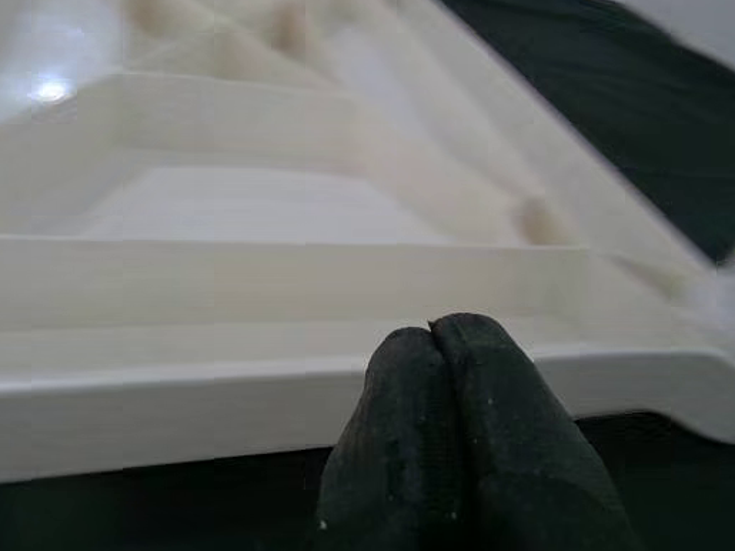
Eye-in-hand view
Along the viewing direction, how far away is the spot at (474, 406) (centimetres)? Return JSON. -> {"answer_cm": 6.8}
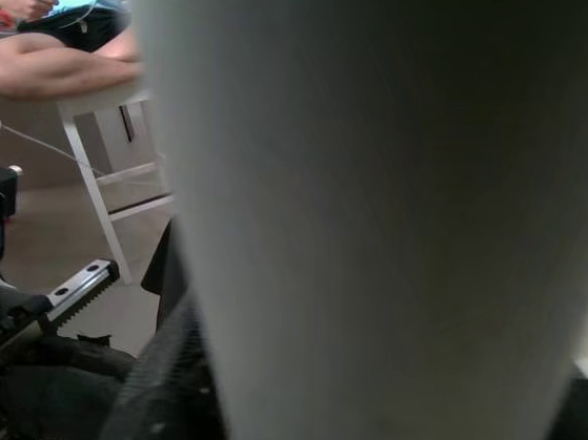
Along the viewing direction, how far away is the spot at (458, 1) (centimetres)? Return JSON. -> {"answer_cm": 3.6}
